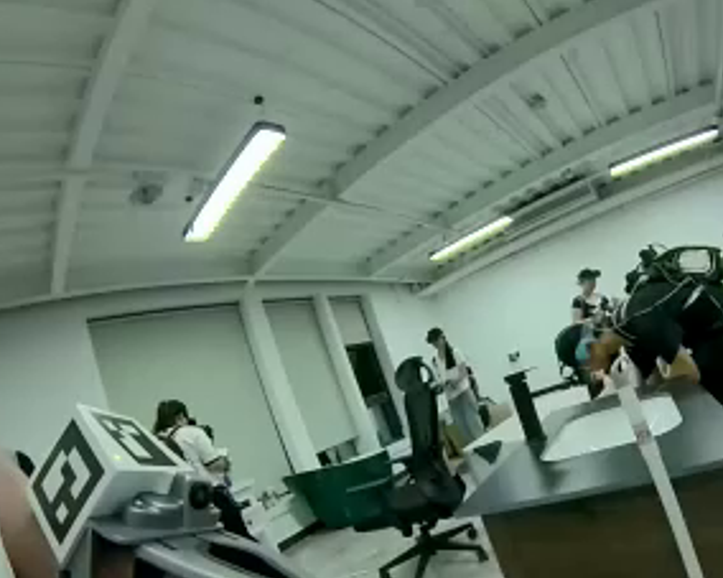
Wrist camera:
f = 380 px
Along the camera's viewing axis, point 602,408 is 0.92 metres out.
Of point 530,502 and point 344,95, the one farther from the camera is point 344,95.
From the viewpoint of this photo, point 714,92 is 2.58 metres away.
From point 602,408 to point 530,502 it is 0.64 metres.
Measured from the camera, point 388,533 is 2.56 metres away.
